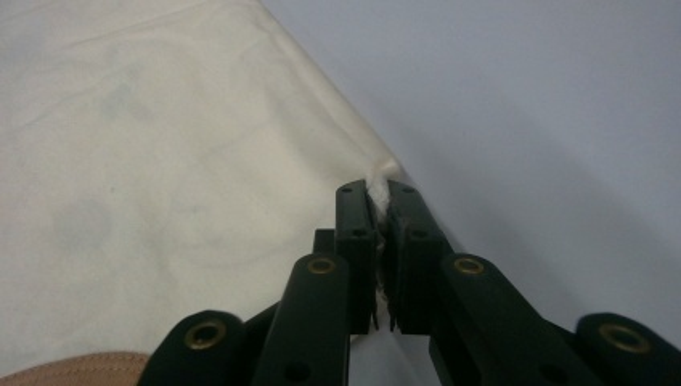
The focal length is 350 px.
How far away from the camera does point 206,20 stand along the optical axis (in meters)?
0.166

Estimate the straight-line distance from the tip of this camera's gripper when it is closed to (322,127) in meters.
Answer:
0.041

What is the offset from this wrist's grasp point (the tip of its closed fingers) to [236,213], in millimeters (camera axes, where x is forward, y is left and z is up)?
(10, 45, 1)

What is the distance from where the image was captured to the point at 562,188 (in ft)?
0.377

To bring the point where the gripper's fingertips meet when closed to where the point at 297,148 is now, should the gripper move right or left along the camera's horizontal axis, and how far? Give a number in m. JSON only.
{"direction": "left", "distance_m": 0.024}

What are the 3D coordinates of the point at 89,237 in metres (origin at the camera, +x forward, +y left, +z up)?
(0.125, 0.090, -0.016)

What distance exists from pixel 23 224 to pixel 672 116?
23.9 cm

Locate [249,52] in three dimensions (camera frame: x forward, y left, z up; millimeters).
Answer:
(154, 40, 63)

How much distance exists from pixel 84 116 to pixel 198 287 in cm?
9.7

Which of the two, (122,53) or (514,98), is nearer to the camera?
(514,98)

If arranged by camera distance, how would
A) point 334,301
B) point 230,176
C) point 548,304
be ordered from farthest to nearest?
point 230,176 → point 548,304 → point 334,301

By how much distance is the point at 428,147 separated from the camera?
0.126m

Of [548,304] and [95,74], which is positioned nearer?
[548,304]

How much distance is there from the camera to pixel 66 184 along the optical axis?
135 mm

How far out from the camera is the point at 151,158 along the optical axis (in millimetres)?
136

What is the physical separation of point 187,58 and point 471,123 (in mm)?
126

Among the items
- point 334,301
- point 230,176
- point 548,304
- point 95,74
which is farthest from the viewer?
point 95,74

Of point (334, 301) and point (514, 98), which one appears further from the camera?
point (514, 98)

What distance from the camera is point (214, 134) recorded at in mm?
137

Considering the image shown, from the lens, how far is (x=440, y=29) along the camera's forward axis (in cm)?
14.9

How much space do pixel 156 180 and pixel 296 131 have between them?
56 mm

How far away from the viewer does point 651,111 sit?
123mm

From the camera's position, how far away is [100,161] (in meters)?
0.138

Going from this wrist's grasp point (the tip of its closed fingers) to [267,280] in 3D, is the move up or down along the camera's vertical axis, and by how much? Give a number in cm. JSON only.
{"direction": "down", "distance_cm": 1.8}

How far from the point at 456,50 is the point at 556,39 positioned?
40 mm

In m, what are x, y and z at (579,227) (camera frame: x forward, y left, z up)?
(0.110, -0.076, -0.011)

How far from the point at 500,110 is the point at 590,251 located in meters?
0.057
